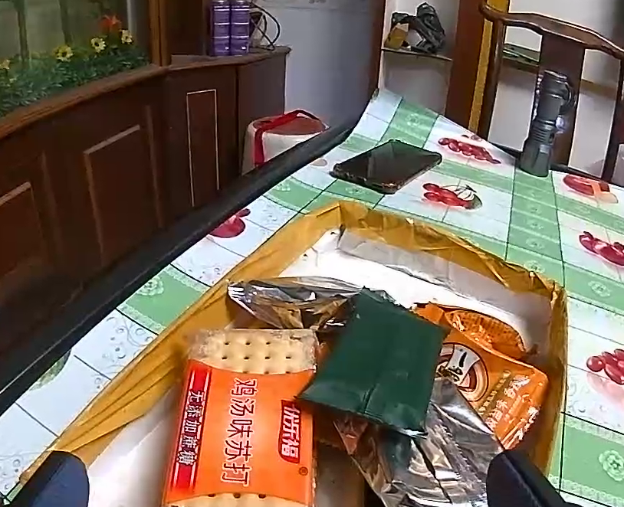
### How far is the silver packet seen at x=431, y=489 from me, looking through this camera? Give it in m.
0.152

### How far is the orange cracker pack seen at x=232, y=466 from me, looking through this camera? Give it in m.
0.159

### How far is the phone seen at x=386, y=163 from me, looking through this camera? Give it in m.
0.553

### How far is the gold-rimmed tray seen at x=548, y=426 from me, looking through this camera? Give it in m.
0.198

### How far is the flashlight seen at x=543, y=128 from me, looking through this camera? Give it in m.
0.592

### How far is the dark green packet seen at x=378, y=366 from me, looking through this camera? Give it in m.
0.196

